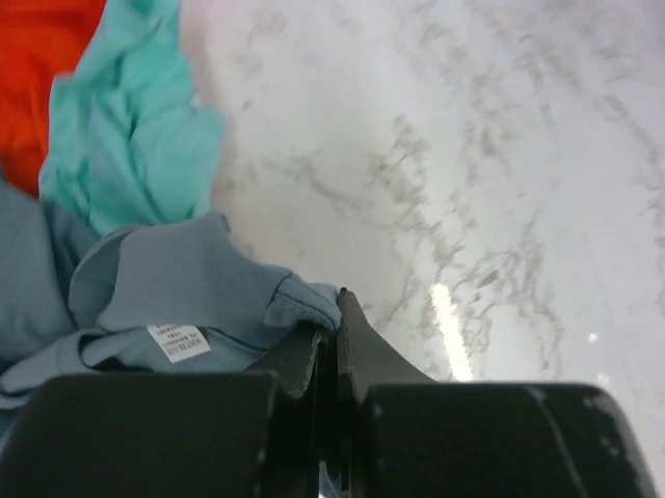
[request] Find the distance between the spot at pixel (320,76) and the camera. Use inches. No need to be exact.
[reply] 16
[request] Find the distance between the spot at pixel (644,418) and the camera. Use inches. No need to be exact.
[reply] 16
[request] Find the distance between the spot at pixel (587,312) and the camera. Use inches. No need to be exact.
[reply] 16
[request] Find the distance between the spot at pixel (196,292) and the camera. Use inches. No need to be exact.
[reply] 6
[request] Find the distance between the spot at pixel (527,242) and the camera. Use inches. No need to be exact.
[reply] 16
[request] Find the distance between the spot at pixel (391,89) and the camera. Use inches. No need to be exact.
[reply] 16
